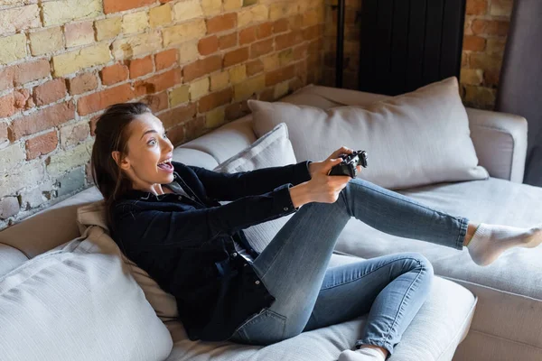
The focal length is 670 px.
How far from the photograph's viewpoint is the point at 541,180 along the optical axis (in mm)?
2848

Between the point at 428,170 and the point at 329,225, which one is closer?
the point at 329,225

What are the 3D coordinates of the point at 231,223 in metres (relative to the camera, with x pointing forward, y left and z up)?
(1.59, 0.09, -0.10)

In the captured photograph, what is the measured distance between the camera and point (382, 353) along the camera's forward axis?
1621mm

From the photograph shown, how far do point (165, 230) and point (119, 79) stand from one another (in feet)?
2.39

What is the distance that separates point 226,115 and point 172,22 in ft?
1.71

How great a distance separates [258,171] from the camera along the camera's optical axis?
1.92 metres

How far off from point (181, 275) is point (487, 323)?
3.07 ft

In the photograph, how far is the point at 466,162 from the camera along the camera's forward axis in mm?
2510

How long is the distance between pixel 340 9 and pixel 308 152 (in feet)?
3.29

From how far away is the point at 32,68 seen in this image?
1.83 metres

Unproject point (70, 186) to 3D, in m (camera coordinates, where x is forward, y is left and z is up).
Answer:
(2.05, 0.62, -0.02)

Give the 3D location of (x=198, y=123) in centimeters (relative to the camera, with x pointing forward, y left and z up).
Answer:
(257, 28, 22)

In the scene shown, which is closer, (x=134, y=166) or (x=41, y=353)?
(x=41, y=353)

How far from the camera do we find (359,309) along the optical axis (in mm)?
1828

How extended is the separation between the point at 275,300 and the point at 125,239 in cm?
40

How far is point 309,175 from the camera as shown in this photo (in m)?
1.88

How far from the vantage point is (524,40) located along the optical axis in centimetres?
270

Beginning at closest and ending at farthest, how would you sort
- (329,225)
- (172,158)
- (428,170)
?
(329,225)
(172,158)
(428,170)

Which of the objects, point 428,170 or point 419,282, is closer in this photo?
point 419,282

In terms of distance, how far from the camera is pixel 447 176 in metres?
2.52

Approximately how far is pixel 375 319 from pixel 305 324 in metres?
0.18

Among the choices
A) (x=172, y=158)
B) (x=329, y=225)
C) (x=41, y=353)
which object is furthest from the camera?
(x=172, y=158)
